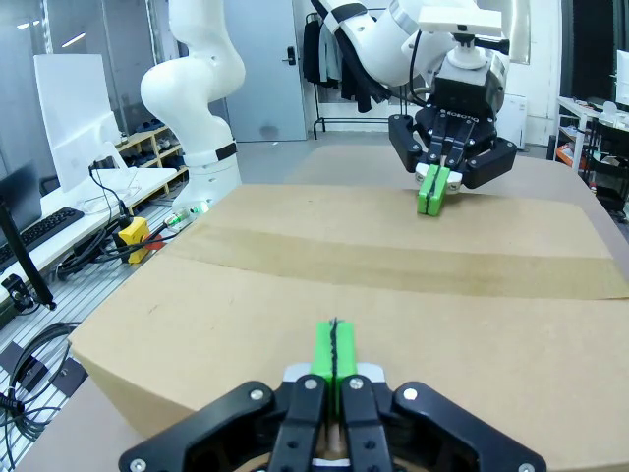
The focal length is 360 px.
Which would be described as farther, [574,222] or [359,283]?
[574,222]

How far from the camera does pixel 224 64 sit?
625mm

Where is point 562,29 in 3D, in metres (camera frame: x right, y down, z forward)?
(2.581, -2.256, 2.482)

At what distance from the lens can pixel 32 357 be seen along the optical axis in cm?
45.5

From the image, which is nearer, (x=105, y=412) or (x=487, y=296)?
(x=487, y=296)

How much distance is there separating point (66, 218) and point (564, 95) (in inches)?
164.55

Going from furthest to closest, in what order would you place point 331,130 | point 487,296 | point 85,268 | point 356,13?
point 331,130 → point 85,268 → point 356,13 → point 487,296

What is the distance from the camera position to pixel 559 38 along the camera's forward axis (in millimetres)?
2540

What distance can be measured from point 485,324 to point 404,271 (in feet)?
0.217

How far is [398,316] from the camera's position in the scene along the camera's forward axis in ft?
0.566

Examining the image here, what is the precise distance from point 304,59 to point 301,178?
3174 millimetres

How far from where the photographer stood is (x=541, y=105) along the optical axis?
2.984 meters

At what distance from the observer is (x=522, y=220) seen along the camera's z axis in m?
0.253

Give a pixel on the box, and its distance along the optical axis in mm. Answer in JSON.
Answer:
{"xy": [393, 285], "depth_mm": 200}

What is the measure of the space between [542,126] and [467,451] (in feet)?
13.413

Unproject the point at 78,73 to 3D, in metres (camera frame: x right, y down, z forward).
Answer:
(-0.713, -0.518, 0.788)

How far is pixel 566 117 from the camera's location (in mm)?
2308

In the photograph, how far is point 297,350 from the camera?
15.7 centimetres
